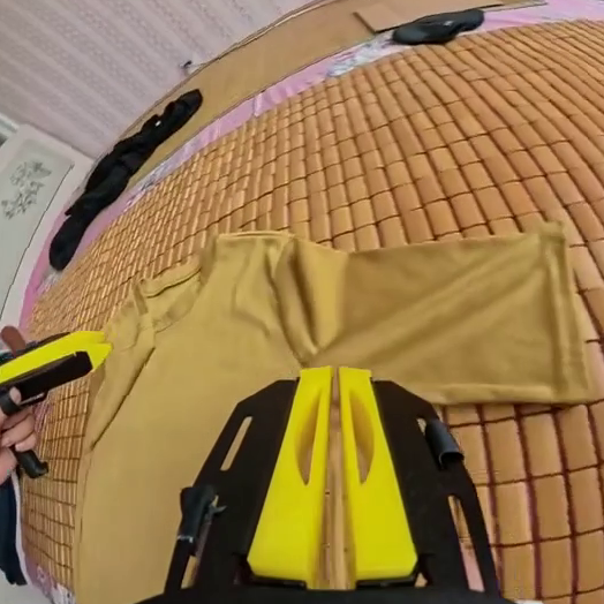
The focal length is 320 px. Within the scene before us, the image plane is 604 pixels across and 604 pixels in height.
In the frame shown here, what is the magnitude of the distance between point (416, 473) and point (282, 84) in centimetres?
63.9

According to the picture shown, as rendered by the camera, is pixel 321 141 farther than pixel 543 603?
Yes

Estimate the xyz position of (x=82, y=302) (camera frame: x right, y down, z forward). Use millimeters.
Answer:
(-435, -17, 571)

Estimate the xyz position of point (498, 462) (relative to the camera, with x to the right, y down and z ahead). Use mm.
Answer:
(105, 82, 137)

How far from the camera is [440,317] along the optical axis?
0.195 metres

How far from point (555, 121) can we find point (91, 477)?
639mm

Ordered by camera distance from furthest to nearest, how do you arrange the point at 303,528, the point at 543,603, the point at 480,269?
the point at 480,269
the point at 543,603
the point at 303,528

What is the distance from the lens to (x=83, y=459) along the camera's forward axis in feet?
1.164

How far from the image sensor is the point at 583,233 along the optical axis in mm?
168

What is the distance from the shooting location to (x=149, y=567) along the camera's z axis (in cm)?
22.1

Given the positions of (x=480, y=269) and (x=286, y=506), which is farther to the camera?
(x=480, y=269)

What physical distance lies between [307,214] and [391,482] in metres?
0.275

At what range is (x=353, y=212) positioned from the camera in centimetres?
28.0

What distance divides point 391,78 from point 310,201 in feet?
0.744

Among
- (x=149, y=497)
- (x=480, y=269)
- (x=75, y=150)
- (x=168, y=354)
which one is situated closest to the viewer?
(x=480, y=269)

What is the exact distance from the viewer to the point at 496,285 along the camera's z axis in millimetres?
185

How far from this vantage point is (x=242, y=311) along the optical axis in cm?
29.5

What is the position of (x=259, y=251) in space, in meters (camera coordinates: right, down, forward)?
(-0.042, -0.050, 0.321)

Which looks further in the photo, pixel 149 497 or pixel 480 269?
pixel 149 497

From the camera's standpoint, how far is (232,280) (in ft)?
1.060

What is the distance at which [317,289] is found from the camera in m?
0.255

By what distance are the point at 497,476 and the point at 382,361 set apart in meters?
0.101

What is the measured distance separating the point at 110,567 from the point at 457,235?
18.80 inches
